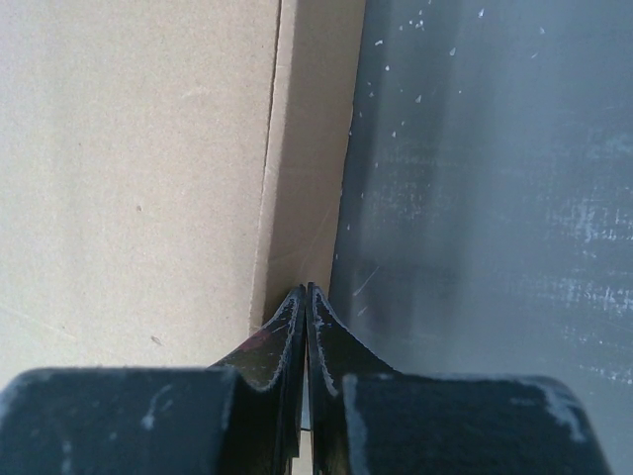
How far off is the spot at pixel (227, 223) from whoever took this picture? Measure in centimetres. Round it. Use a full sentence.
The distance from the camera to the spot at pixel (227, 223) is 17 centimetres.
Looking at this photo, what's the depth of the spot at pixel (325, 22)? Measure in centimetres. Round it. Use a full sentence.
Along the camera's viewing axis, the spot at pixel (325, 22) is 14 centimetres out.
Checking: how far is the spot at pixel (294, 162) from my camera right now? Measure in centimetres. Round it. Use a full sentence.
The range from the camera to the spot at pixel (294, 162) is 15 centimetres.
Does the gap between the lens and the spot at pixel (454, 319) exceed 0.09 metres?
Yes.
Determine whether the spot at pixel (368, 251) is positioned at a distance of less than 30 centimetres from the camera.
Yes.
